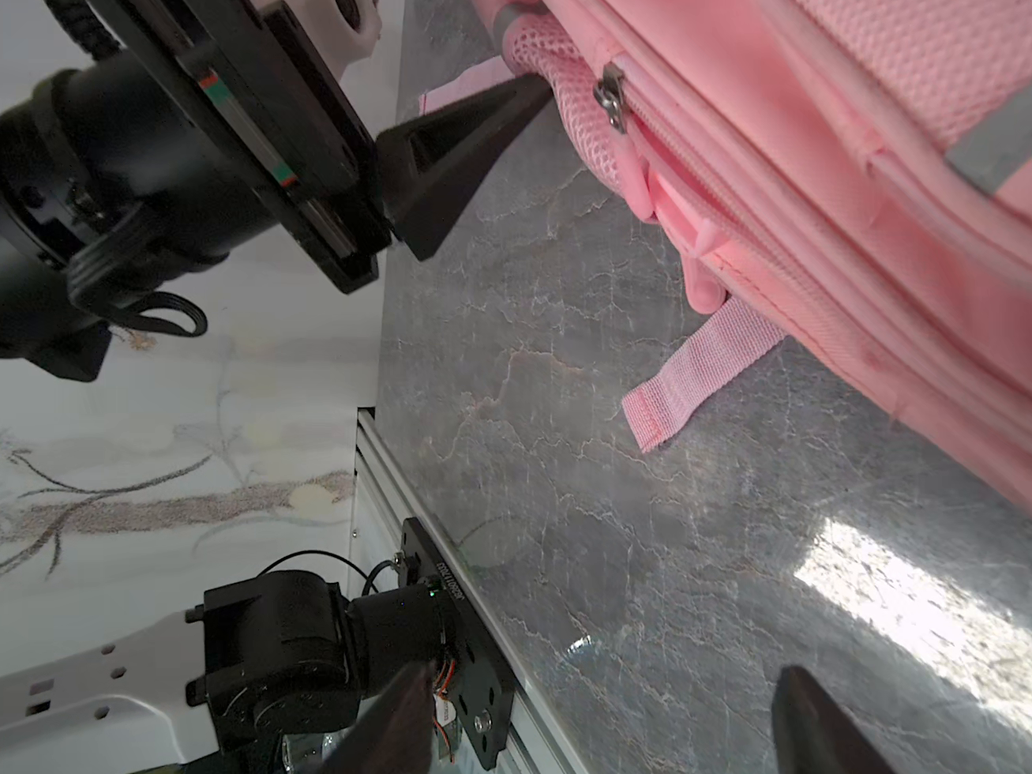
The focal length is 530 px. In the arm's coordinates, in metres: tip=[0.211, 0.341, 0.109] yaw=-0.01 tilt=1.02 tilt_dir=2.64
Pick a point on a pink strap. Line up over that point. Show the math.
Pink strap: pixel (734, 339)
Going straight down, the gripper lands at: (879, 578)
Gap right in the image ≈ -0.053 m
Gap up in the image ≈ 0.065 m
Image right, in the arm's axes = (cos(yaw), sin(yaw)) = (cos(-0.01), sin(-0.01)) = (1.000, -0.010)
Image up, in the arm's axes = (-sin(yaw), cos(yaw)) = (0.010, 1.000)
Move = gap right × image right + gap up × image up = -0.053 × (1.000, -0.010) + 0.065 × (0.010, 1.000) = (-0.052, 0.066) m
New position = tip + move = (0.211, 0.341) + (-0.052, 0.066) = (0.159, 0.407) m
Length of the move = √((-0.052)² + 0.066²) = 0.084 m
Lined up before the move (within 0.02 m)? 0.084 ≥ 0.02, so no
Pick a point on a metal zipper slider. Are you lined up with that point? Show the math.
Metal zipper slider: pixel (608, 88)
Going straight down, the gripper lands at: (879, 578)
Gap right in the image ≈ -0.051 m
Gap up in the image ≈ 0.131 m
Image right, in the arm's axes = (cos(yaw), sin(yaw)) = (cos(-0.01), sin(-0.01)) = (1.000, -0.010)
Image up, in the arm's axes = (-sin(yaw), cos(yaw)) = (0.010, 1.000)
Move = gap right × image right + gap up × image up = -0.051 × (1.000, -0.010) + 0.131 × (0.010, 1.000) = (-0.050, 0.132) m
New position = tip + move = (0.211, 0.341) + (-0.050, 0.132) = (0.161, 0.473) m
Length of the move = √((-0.050)² + 0.132²) = 0.141 m
Lined up (within 0.02 m)? 0.141 ≥ 0.02, so no
